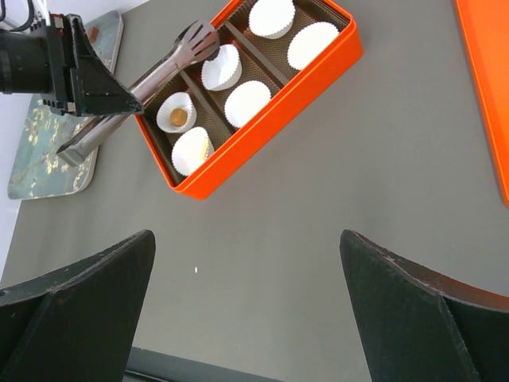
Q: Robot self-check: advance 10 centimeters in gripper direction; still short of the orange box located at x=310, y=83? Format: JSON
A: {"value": true}
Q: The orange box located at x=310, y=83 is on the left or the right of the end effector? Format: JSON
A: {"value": "right"}
